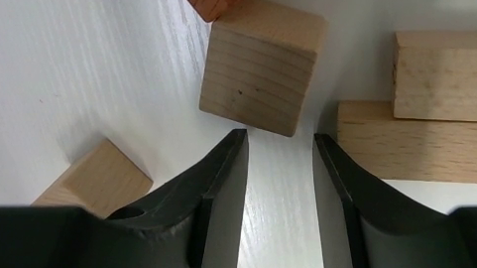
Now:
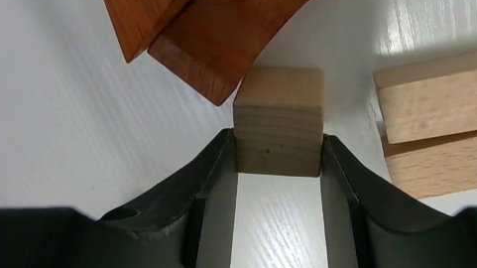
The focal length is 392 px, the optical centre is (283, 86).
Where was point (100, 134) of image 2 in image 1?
[61, 38]
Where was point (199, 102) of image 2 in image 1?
[184, 24]
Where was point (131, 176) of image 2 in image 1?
[87, 96]
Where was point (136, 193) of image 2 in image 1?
[90, 117]
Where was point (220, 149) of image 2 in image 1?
on the gripper
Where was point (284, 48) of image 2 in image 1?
out of view
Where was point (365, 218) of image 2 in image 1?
on the gripper
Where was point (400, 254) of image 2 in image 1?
on the gripper
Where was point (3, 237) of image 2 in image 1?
on the gripper
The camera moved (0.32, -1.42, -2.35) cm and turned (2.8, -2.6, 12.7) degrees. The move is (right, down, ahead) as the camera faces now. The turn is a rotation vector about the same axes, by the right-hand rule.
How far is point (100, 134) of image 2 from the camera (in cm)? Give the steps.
Match in image 1: (61, 38)
Lens distortion: small
With the camera's turn undone = (61, 38) rotated by (-2.8, 2.6, -12.7) degrees = (81, 105)
Disparity in y = 105 - 134 = -29 px
Pixels from centre = 105 - 86 = 19 px
Depth = (focal length × move down - pixels from centre × move ahead) / disparity = (392 × (-1.42) - 19 × (-2.35)) / (-29) = (-556.64 - (-44.65)) / (-29) = -511.99 / (-29) = 17.7 cm
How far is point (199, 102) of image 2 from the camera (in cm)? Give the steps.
Match in image 1: (184, 24)
Lens distortion: small
With the camera's turn undone = (184, 24) rotated by (-2.8, 2.6, -12.7) degrees = (194, 65)
Disparity in y = 65 - 102 = -37 px
Pixels from centre = 65 - 86 = -21 px
Depth = (focal length × move down - pixels from centre × move ahead) / disparity = (392 × (-1.42) - (-21) × (-2.35)) / (-37) = (-556.64 - 49.35) / (-37) = -605.99 / (-37) = 16.4 cm
